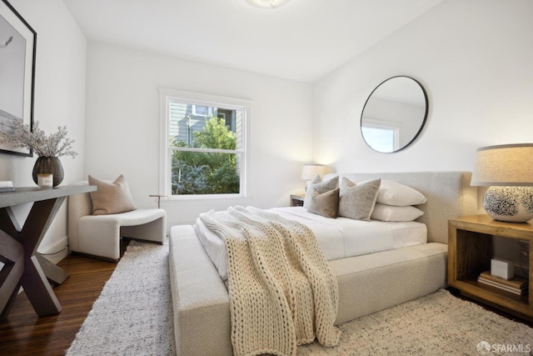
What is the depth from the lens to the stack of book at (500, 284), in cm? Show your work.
Edges: (478, 276), (527, 288)
Actual size across the line of sight: about 36.0 cm
Apparent size = sqrt((527 - 478)^2 + (288 - 276)^2) = 50 px
Focal length: about 240 px
Distance from the camera = focal length * actual size / apparent size = 240 * 36.0 / 50 = 172.8 cm
